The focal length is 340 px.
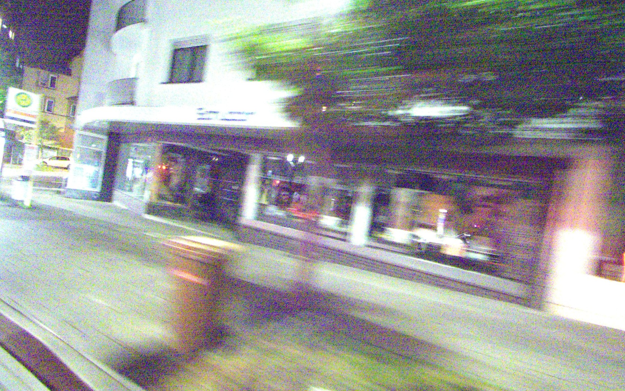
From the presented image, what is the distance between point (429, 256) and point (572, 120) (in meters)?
4.98

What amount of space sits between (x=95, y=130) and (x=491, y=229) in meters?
16.8

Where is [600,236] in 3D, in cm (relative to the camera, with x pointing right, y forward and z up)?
(516, 605, -71)

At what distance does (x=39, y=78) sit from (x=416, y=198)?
170ft

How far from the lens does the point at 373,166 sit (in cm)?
251

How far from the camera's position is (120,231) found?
8.51 m

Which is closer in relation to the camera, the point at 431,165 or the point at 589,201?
the point at 431,165

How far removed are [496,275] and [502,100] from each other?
552 cm

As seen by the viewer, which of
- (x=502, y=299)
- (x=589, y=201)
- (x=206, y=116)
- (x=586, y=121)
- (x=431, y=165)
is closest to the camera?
(x=431, y=165)

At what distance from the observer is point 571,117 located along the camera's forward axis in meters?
2.29

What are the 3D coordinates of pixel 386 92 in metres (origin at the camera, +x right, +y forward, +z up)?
(0.32, 1.50, 0.43)

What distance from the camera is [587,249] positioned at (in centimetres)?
556

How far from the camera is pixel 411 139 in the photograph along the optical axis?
1.78 m

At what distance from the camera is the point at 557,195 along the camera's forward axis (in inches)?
232

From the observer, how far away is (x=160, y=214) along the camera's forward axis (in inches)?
481

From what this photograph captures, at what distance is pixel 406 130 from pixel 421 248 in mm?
5858

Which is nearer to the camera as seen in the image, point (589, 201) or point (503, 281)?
point (589, 201)

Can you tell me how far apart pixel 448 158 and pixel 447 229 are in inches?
215

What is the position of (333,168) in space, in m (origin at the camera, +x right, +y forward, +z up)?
(0.15, 2.38, 0.18)

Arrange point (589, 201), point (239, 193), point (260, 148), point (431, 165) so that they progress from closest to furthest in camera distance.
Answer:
point (431, 165)
point (589, 201)
point (260, 148)
point (239, 193)

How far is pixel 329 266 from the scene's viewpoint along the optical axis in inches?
296

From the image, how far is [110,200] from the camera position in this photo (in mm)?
15982

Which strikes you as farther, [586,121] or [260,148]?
[260,148]
